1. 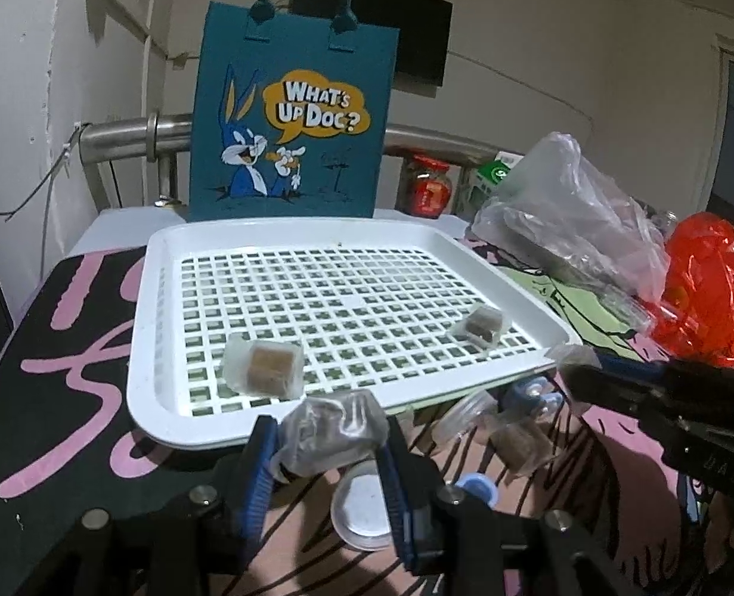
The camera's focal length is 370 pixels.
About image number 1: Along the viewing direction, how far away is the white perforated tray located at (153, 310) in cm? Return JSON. {"estimate_cm": 19.6}
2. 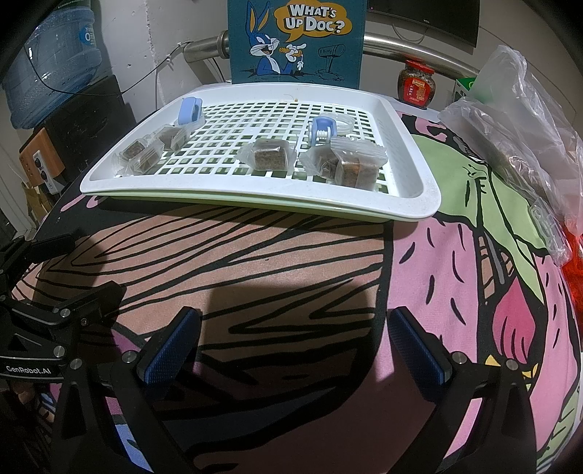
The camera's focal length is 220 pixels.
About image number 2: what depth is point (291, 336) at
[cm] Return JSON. {"estimate_cm": 10.8}
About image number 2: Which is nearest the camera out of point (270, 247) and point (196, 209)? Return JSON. {"estimate": "point (270, 247)"}
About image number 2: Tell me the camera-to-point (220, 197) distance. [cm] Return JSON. {"estimate_cm": 12.5}
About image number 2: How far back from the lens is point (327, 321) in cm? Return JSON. {"estimate_cm": 11.3}
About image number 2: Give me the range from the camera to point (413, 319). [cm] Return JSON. {"estimate_cm": 8.8}
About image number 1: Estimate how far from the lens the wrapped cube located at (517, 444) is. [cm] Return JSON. {"estimate_cm": 18.6}
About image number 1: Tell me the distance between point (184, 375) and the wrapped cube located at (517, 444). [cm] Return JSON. {"estimate_cm": 19.6}
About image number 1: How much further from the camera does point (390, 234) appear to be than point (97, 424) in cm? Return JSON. {"estimate_cm": 26.9}
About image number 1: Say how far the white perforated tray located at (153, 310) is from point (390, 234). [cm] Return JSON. {"estimate_cm": 28.5}
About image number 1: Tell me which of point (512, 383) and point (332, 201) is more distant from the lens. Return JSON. {"estimate": "point (332, 201)"}
